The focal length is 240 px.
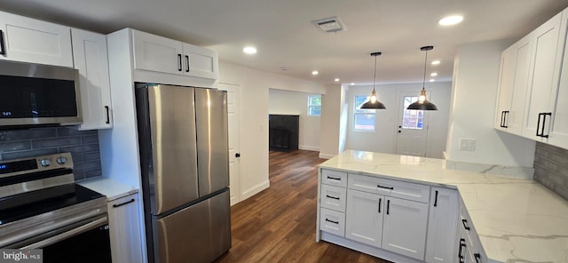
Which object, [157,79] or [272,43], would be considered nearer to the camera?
[157,79]

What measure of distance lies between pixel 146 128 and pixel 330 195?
1943mm

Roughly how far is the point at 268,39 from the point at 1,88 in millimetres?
1889

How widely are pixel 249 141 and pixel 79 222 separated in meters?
2.59

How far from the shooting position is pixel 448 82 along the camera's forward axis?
6.37 meters

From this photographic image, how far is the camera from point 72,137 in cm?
211

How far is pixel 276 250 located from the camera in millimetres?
2682

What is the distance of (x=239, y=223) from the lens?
328cm

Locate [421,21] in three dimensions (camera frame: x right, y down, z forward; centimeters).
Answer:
(103, -82, 181)

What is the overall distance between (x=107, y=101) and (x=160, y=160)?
68cm

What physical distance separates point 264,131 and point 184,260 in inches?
102

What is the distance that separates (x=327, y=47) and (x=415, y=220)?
6.34ft

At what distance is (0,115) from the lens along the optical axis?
1.47 meters

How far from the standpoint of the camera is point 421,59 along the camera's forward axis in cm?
316

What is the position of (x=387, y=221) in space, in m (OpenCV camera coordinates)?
(1.04, 0.90, 2.42)

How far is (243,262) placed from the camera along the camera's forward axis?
2463mm

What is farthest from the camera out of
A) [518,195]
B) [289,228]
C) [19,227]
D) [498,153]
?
[289,228]

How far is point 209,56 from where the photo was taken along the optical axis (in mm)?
2395

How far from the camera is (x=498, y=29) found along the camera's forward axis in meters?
2.00

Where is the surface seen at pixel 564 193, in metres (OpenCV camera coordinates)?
(2.11, 0.46, 1.82)

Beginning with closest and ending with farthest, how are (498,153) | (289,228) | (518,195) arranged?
(518,195) < (498,153) < (289,228)

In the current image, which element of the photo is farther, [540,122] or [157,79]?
[157,79]
